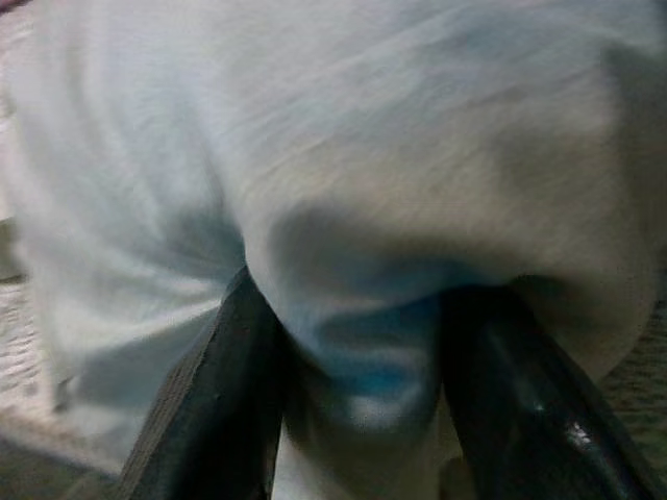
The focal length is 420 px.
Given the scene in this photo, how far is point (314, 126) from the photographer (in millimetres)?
62

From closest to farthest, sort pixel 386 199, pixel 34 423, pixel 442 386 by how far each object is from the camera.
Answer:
pixel 386 199, pixel 442 386, pixel 34 423

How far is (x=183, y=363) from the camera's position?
6.4 cm

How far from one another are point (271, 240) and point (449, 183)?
0.027 m

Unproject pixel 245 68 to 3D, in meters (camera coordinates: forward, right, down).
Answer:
(0.070, -0.015, -0.029)

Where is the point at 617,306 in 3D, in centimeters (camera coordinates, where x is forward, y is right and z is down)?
(7.0, 4.7, 1.0)

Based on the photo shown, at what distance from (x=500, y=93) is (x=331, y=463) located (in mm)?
72

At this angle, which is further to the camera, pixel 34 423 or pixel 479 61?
pixel 34 423

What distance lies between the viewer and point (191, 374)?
0.061 metres

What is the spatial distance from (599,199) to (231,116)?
0.057 m

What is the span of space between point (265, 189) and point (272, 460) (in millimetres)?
45

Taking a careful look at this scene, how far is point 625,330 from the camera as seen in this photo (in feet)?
0.245

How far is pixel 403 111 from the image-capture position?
0.061 m

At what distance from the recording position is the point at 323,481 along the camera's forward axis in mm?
86

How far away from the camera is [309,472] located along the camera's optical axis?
3.37 inches

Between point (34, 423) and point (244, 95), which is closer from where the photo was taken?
point (244, 95)

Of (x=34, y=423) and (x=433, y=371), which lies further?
(x=34, y=423)

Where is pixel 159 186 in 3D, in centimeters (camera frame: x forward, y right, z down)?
(8.3, -3.4, -1.1)

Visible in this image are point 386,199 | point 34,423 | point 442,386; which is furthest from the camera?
point 34,423

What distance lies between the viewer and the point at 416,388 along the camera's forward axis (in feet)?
0.239

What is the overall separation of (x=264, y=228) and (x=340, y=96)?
0.075 feet

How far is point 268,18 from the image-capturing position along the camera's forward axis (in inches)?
2.79

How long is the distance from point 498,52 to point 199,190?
0.053m
